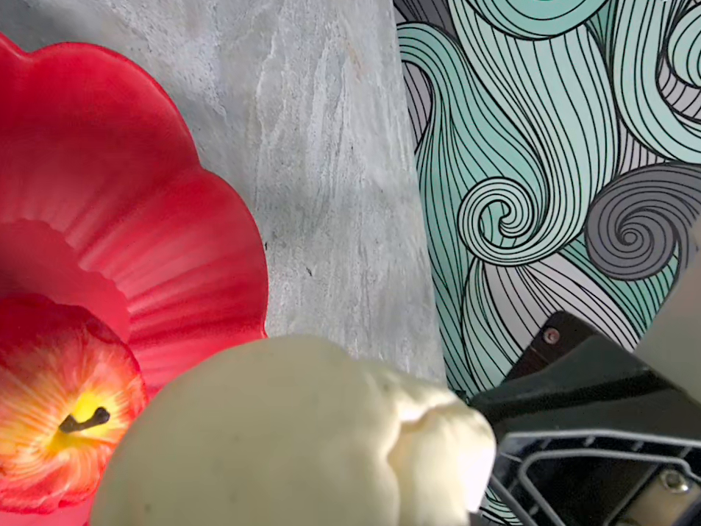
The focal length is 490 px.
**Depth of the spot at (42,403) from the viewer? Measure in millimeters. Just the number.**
135

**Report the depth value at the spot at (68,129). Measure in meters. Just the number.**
0.187

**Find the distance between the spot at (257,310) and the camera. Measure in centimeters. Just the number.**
26.6

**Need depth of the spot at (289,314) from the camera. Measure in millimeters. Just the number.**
376

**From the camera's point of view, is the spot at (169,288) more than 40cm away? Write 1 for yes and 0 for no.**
0

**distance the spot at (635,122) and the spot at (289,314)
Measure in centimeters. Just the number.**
49.6

